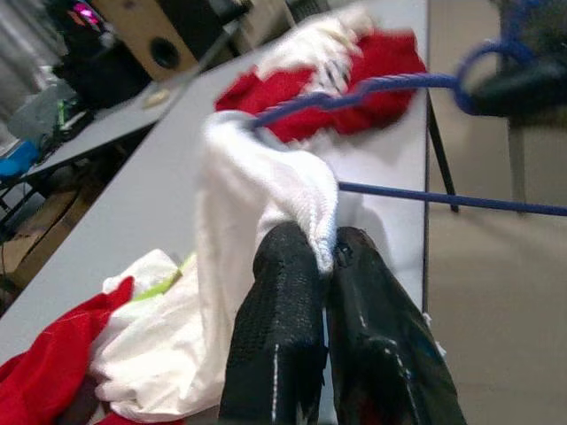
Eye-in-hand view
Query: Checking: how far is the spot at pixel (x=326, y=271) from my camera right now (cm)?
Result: 7.3
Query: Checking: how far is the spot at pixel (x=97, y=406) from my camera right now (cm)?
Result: 33.1
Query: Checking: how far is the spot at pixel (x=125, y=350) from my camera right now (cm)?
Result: 33.2
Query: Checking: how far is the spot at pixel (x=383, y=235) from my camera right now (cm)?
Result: 35.5
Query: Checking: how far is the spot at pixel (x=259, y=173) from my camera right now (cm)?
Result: 12.2
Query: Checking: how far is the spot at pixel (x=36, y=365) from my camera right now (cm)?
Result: 31.5
